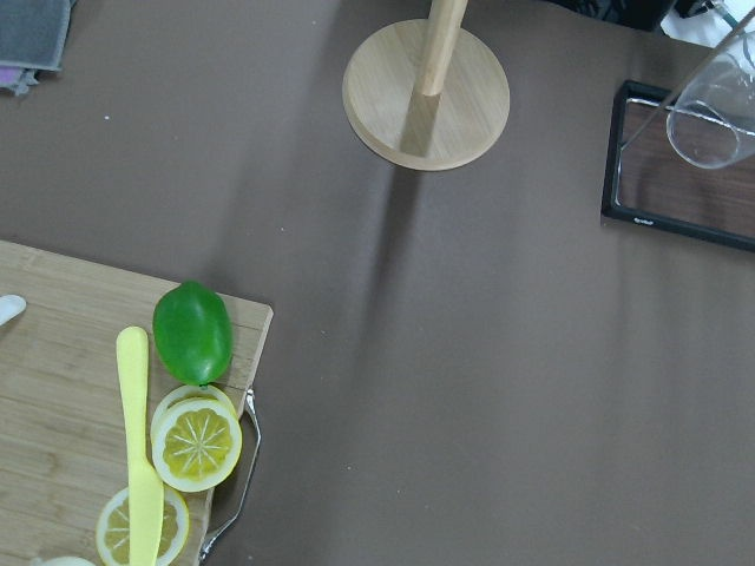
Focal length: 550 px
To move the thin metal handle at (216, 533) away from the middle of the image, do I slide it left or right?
Left.
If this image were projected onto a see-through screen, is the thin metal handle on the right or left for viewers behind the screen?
Right.
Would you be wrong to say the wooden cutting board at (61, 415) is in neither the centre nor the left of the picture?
Yes.
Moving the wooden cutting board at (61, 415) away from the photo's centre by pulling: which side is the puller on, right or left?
Left.
